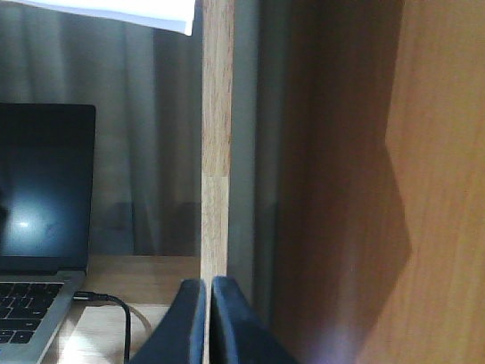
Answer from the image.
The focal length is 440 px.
What's the move from fingertips to the upright post near 217,134, per gripper axis? Report lengths in centimeters.
right: 0.7; up: 1.1; forward: 16.7

